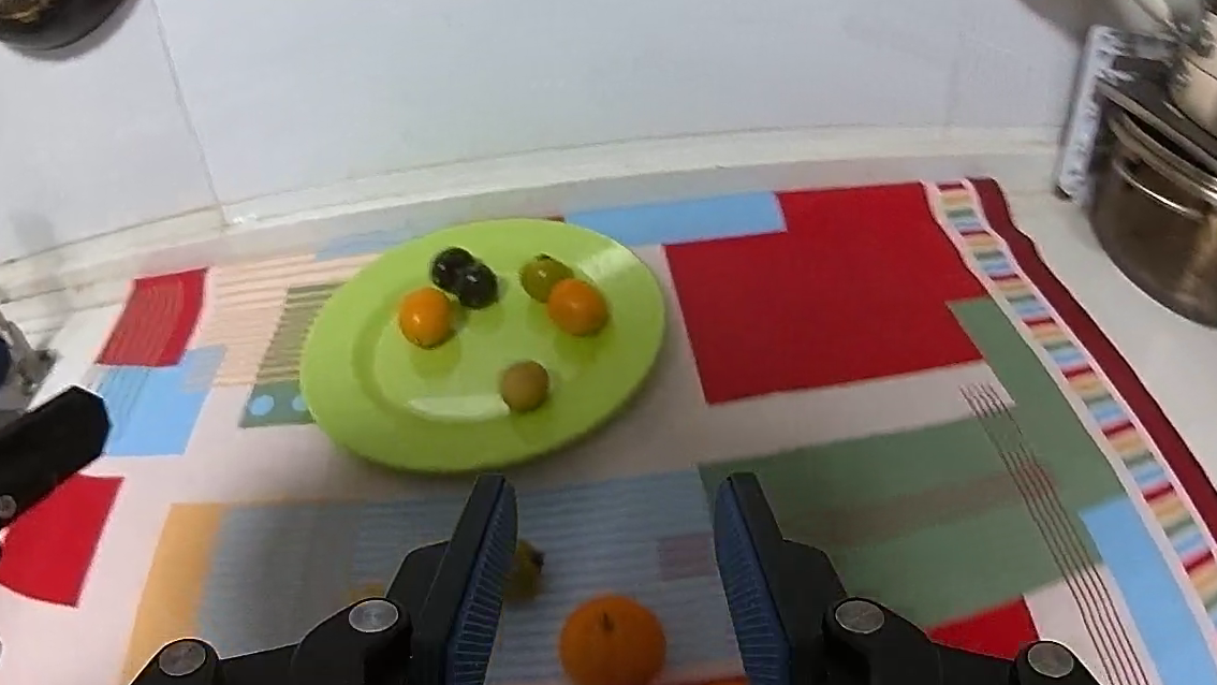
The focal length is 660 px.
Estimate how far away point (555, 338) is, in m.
0.388
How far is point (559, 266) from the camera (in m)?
0.405
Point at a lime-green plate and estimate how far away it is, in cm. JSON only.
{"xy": [406, 407], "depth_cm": 35.0}
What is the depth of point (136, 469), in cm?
32.1
